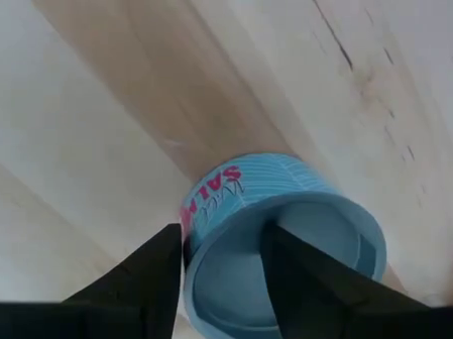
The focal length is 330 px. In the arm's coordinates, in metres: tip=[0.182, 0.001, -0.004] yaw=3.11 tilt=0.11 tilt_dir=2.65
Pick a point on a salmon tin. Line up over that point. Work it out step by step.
Salmon tin: at (235, 270)
Where the gripper would land: (223, 239)
Offset right in the image ≈ 0.004 m
Offset up in the image ≈ -0.011 m
Image right, in the arm's axes = (cos(yaw), sin(yaw)) = (cos(3.11), sin(3.11)) = (-1.000, 0.032)
Image up, in the arm's axes = (-sin(yaw), cos(yaw)) = (-0.032, -1.000)
Move = offset right · image right + offset up · image up = 0.004 · (-1.000, 0.032) + (-0.011) · (-0.032, -1.000) = (-0.004, 0.011) m
Target = tip + move = (0.182, 0.001) + (-0.004, 0.011) = (0.178, 0.012) m
Length of the move = √((-0.004)² + 0.011²) = 0.012 m
Lined up before moving (within 0.02 m)? 0.012 < 0.02, so yes
